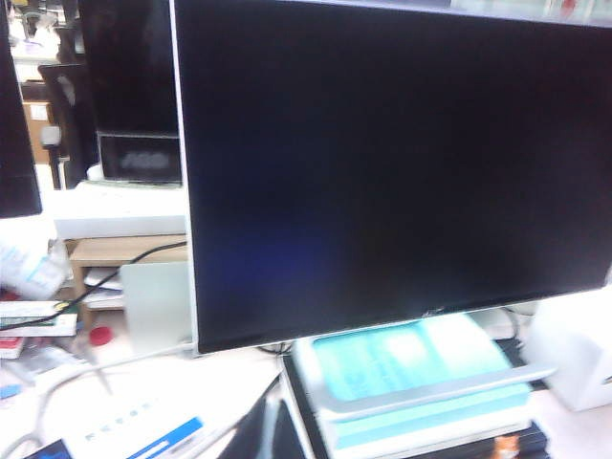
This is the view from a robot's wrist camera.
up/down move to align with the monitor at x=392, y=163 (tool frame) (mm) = down by 57
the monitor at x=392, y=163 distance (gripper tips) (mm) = 324
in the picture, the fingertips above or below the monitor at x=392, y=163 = below
